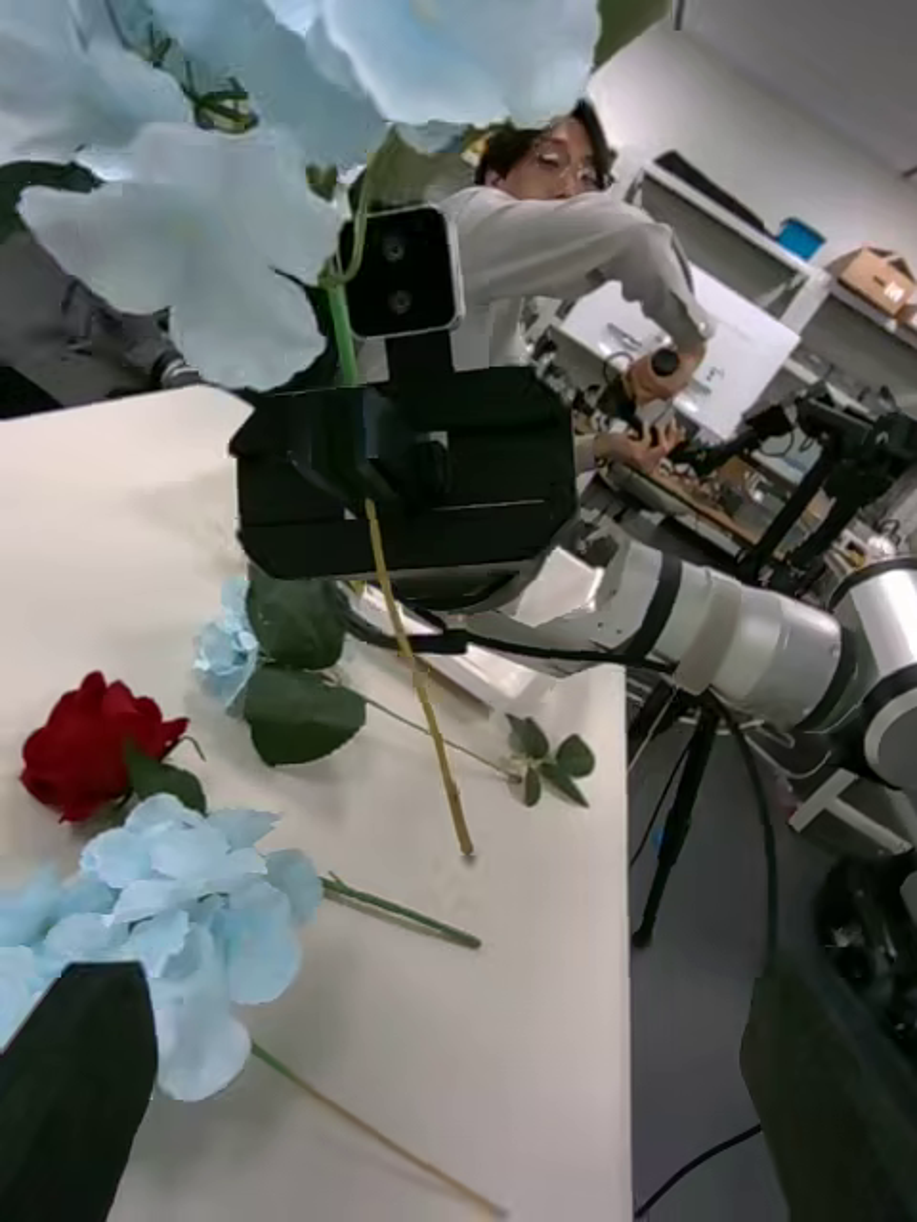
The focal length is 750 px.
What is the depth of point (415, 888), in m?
0.524
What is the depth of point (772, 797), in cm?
278.9
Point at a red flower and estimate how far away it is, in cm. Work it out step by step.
Location: (88, 745)
Opposite edges: (52, 709), (127, 774)
Span in pixels = √((127 - 52)² + (774 - 709)²) = 99 px
Real span ≈ 5.7 cm
Depth = focal length × real span / span in pixels = 750 × 5.7 / 99 = 43.2 cm
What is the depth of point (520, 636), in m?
0.403
